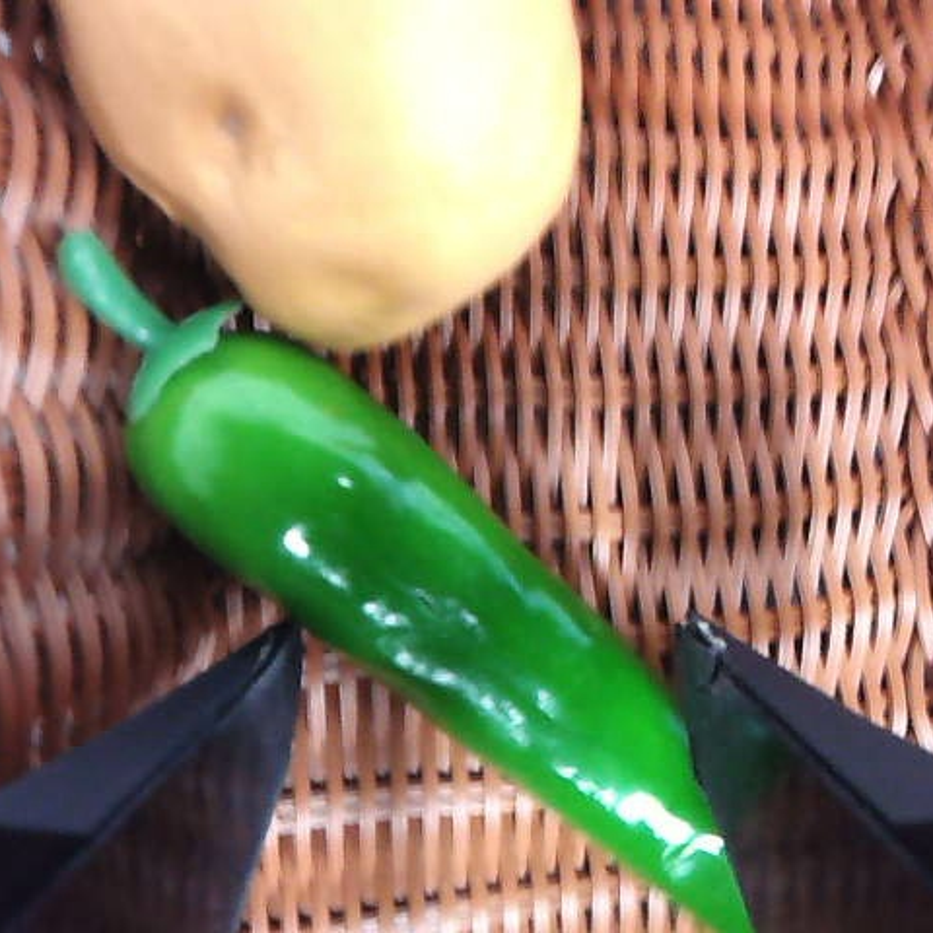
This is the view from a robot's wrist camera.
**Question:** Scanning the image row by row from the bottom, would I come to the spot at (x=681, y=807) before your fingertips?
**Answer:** yes

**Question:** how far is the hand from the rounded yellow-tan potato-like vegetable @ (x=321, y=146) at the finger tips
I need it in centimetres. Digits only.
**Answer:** 7.4

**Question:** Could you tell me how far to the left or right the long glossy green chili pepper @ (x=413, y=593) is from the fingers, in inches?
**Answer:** left 0.4

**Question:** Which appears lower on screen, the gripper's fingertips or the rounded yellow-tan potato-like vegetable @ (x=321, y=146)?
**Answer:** the gripper's fingertips

